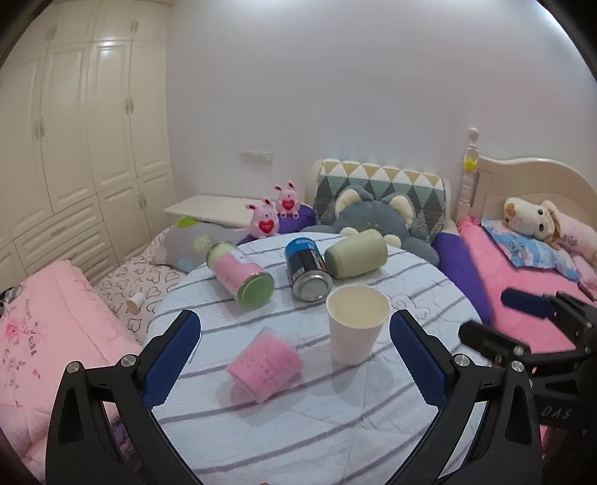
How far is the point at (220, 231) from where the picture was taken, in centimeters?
Looks like 121.2 centimeters.

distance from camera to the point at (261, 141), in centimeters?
Depth: 137.9 centimeters.

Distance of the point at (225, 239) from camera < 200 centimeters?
yes

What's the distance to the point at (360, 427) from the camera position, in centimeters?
I'd estimate 17.8 centimeters.

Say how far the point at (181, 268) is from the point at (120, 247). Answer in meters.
~0.872 meters

